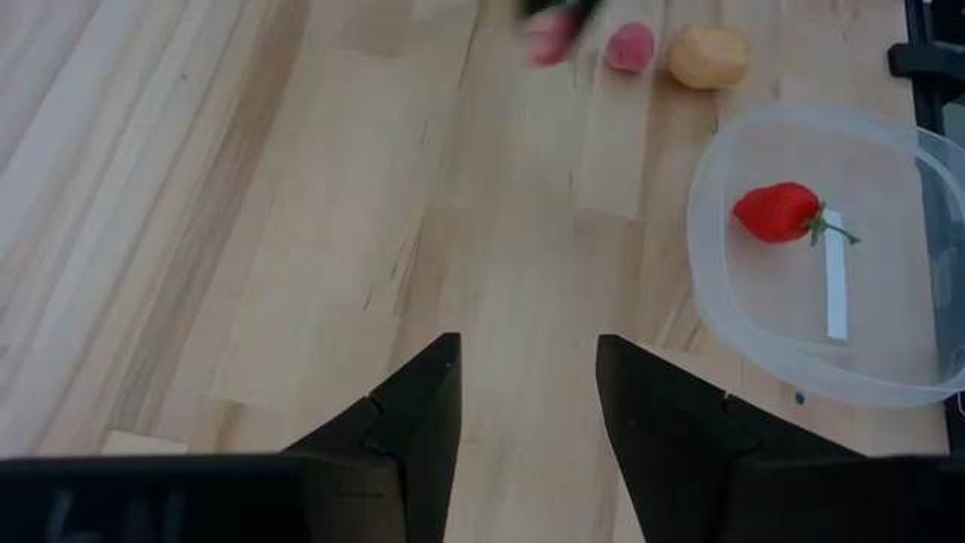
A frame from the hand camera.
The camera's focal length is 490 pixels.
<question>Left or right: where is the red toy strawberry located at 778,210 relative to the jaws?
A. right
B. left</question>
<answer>A.</answer>
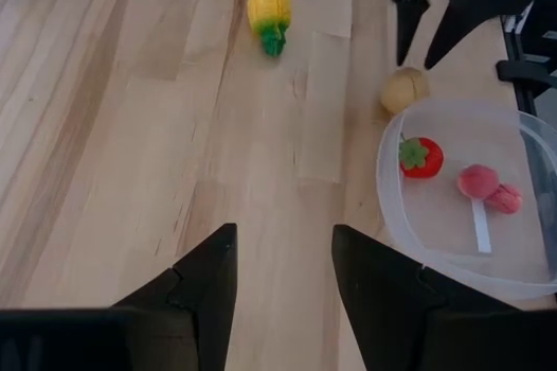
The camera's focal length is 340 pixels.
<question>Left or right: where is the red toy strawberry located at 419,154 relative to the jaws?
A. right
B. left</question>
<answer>A.</answer>
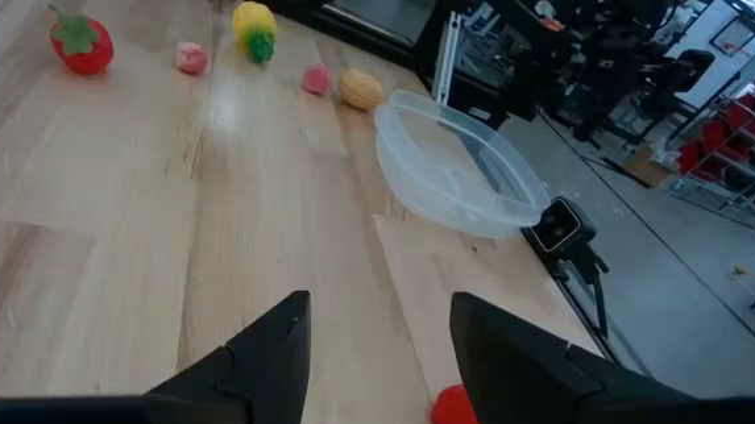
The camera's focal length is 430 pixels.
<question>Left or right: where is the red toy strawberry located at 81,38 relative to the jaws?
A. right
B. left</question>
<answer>B.</answer>
